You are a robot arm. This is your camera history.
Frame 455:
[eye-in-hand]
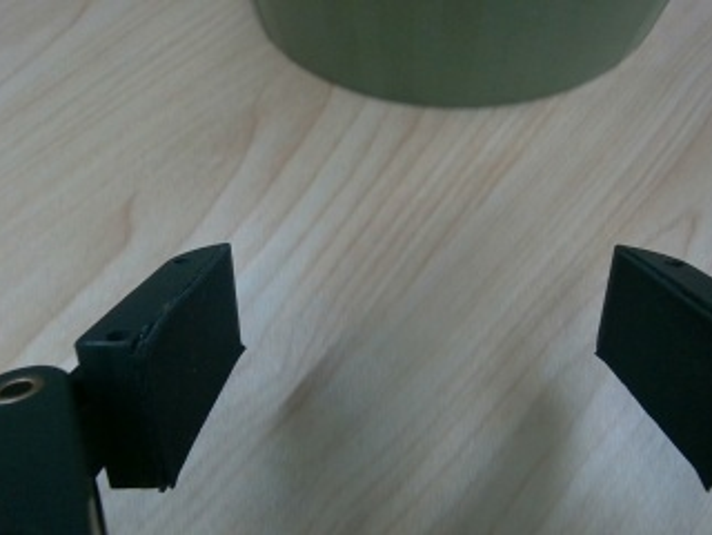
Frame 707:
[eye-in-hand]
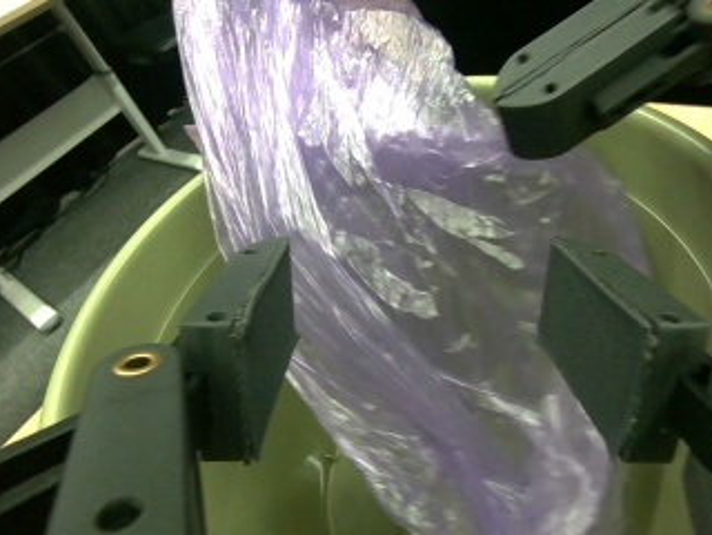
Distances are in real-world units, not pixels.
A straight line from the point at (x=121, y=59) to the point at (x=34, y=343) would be 1107 mm long.
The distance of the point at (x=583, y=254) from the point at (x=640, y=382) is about 28 mm.
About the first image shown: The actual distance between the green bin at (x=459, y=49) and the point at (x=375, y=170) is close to 42 mm.
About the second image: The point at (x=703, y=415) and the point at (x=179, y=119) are 2400 mm apart.
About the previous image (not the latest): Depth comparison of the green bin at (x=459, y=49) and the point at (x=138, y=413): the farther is the green bin at (x=459, y=49).
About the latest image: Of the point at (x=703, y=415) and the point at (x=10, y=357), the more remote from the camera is the point at (x=10, y=357).
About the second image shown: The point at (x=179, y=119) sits 2207 mm from the camera.
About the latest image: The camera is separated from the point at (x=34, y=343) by 1507 mm.
